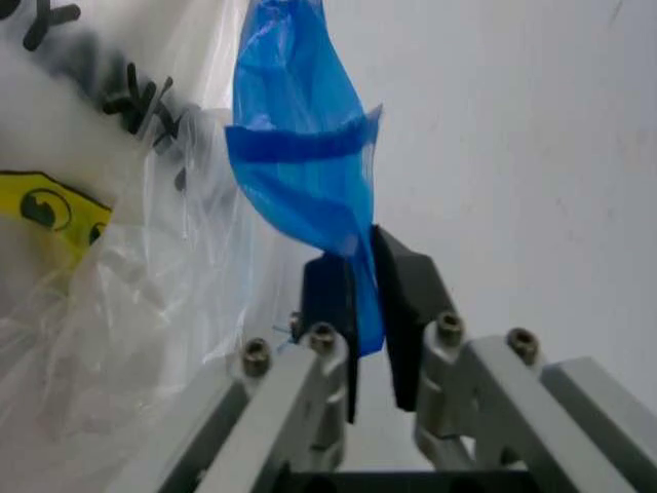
| the spot at x=446, y=359 observed depth | 8.0 cm |
| the spot at x=534, y=270 distance from viewpoint | 25.1 cm |
| range the spot at x=542, y=216 to the spot at x=652, y=195 | 8.7 cm |
| the spot at x=542, y=216 depth | 25.1 cm |
| the spot at x=449, y=49 z-depth | 24.9 cm |
| the spot at x=207, y=39 depth | 23.0 cm |
| the spot at x=652, y=195 distance from viewpoint | 25.3 cm |
